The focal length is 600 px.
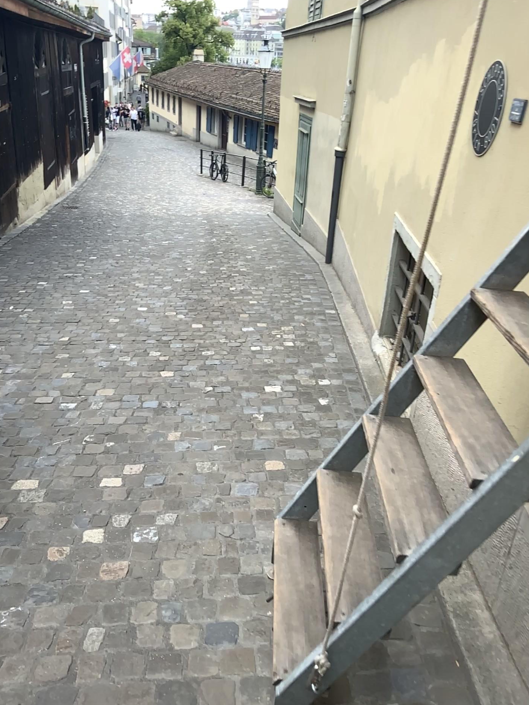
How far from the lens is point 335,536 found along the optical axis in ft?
5.49

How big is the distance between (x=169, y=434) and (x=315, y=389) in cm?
102

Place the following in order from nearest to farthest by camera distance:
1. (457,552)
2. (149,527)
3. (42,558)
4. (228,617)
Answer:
(457,552), (228,617), (42,558), (149,527)

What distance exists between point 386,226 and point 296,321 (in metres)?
1.05

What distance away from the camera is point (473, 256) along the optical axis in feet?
7.58

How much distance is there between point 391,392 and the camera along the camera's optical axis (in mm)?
1775

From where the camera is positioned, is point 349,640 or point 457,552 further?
point 349,640

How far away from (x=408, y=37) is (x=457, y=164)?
1.96 meters

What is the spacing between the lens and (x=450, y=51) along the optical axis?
9.94 feet

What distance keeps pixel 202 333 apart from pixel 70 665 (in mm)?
3097

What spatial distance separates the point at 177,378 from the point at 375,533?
8.12ft

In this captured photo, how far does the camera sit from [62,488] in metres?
2.53

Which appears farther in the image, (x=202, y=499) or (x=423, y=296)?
(x=423, y=296)

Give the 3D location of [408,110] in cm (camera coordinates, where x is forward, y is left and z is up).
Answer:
(380, -92, 154)

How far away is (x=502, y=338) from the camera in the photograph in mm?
1963

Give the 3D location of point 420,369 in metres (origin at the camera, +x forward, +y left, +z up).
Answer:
(1.54, -0.40, -0.04)

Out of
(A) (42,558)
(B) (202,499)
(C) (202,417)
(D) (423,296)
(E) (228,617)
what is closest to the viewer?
(E) (228,617)

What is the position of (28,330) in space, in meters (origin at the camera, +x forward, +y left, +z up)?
(4.63, 1.83, 0.17)

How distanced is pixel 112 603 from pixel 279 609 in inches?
22.8

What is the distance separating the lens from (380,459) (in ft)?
4.97

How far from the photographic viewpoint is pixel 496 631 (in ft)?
5.66

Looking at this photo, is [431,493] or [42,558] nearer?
[431,493]

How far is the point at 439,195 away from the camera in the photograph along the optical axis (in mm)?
2704
